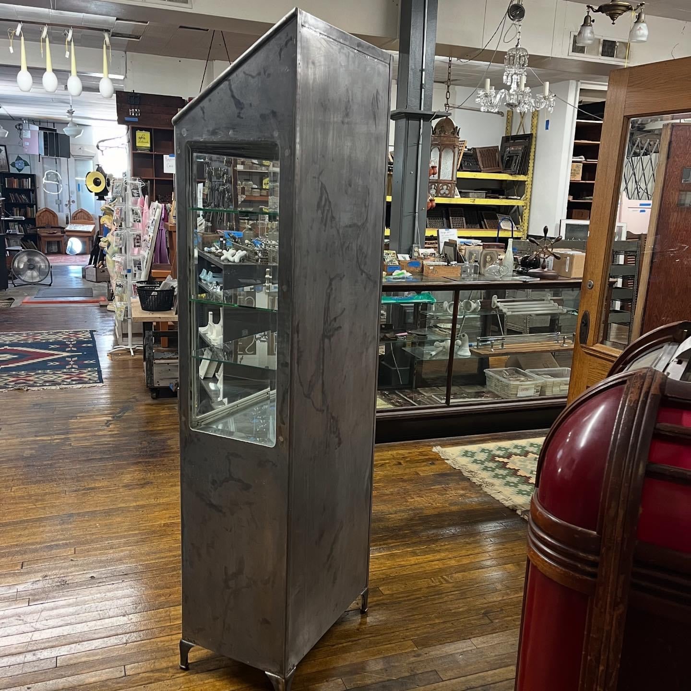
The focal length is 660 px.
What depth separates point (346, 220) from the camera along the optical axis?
200 centimetres

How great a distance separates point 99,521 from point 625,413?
2.78 meters

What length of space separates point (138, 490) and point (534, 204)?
7.89m

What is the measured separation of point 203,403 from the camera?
6.86 feet

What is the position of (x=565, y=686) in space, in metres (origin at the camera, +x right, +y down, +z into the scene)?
(0.36, 0.56, 1.08)

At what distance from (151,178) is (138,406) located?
252 inches

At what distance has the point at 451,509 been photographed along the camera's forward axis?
11.1 feet

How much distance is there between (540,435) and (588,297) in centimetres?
168

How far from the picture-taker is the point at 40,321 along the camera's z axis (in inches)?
317

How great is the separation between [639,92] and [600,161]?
354 mm

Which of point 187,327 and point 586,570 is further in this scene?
point 187,327

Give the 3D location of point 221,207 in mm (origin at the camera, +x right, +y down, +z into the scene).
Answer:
(-377, -423, 2018)

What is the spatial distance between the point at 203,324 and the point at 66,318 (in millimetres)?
6998

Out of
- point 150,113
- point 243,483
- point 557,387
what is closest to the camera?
point 243,483

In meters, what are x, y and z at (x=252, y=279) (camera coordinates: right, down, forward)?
(-0.28, -0.20, 2.00)

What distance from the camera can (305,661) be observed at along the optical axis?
7.31 feet

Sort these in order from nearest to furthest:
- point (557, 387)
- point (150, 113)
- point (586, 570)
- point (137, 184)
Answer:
point (586, 570) → point (557, 387) → point (137, 184) → point (150, 113)

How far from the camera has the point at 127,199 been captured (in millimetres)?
6613

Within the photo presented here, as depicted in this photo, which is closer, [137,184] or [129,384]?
[129,384]

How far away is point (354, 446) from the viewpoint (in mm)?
2246

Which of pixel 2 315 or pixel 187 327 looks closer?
pixel 187 327

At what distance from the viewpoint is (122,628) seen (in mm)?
2365

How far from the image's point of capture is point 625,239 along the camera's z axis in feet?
9.63
